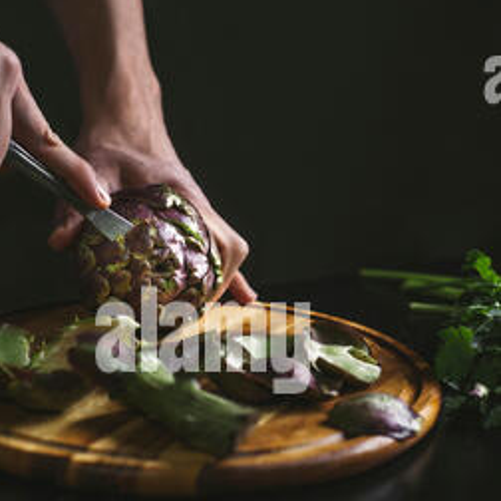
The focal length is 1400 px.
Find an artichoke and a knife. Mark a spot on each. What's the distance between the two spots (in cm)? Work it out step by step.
Artichoke: pixel (150, 253), depth ≈ 91.5 cm
Knife: pixel (66, 193), depth ≈ 88.9 cm
Gap in the image plane ≈ 6.3 cm
Depth gap = 91.5 - 88.9 = 2.6 cm
Straight-line distance = √(gap in the image plane² + depth gap²) = √(6.3² + 2.6²) = 6.8 cm
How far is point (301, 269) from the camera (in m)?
1.31
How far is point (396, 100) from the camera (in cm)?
130.4
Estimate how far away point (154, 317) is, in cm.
93.1
